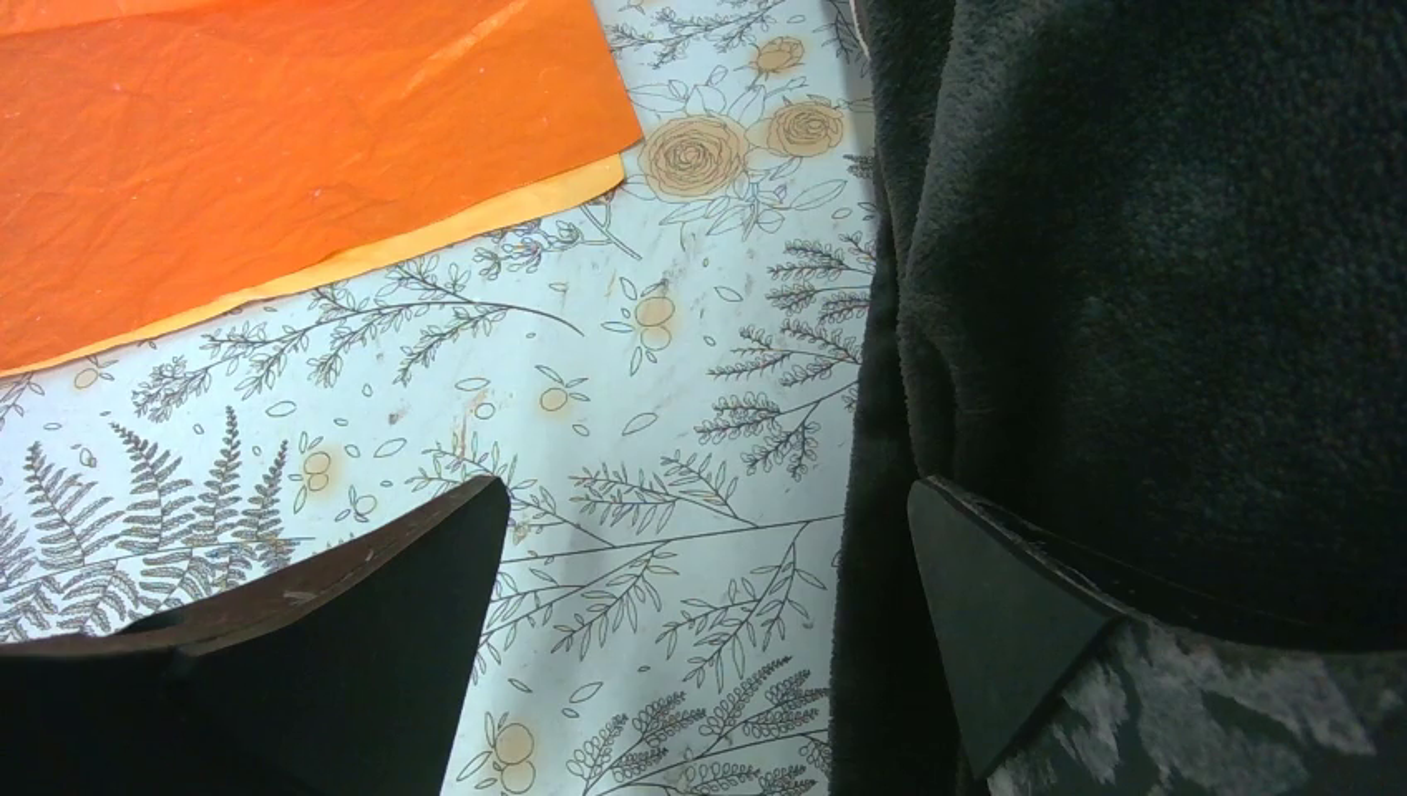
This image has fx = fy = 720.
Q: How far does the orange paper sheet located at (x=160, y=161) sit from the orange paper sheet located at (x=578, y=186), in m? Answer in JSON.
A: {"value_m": 0.181}
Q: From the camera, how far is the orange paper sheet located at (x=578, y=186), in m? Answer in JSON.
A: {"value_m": 0.256}
